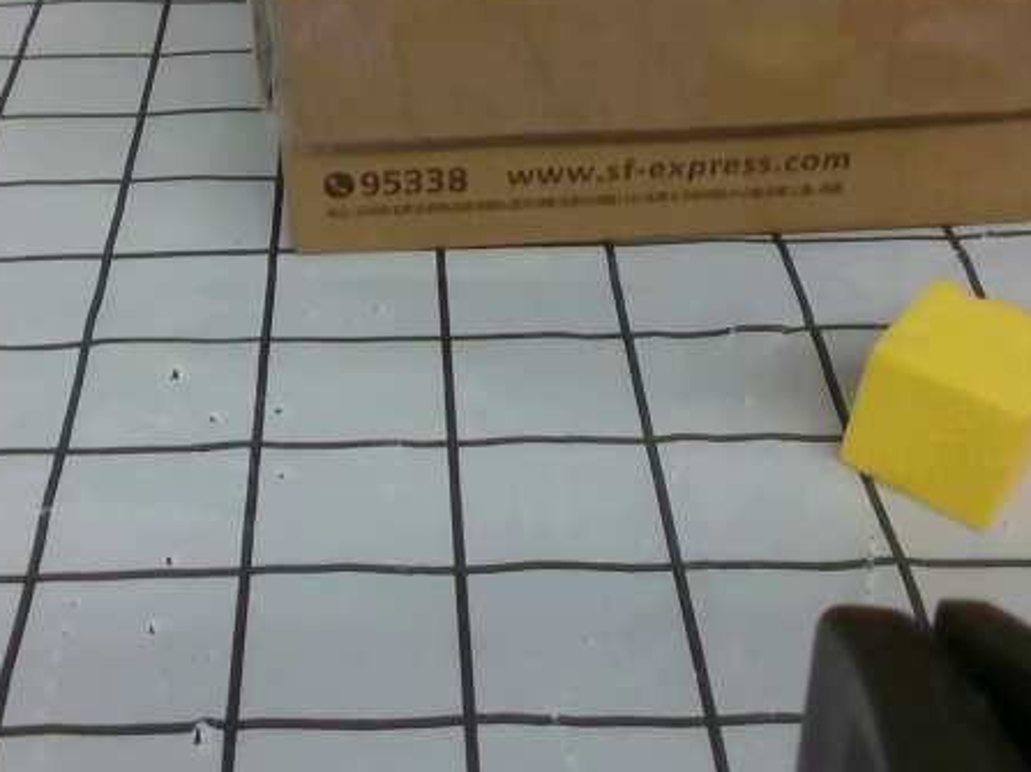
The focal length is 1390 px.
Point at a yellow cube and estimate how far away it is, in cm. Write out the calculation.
Position in the image: (962, 409)
Edge pixels: (908, 497), (1005, 303)
Span in pixels = √((1005 − 908)² + (497 − 303)²) = 217 px
Actual span ≈ 5.0 cm
Depth = focal length × actual span ÷ span in pixels = 1390 × 5.0 ÷ 217 = 32.0 cm
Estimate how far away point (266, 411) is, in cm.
36.4
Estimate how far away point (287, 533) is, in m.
0.331
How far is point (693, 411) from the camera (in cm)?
35.9
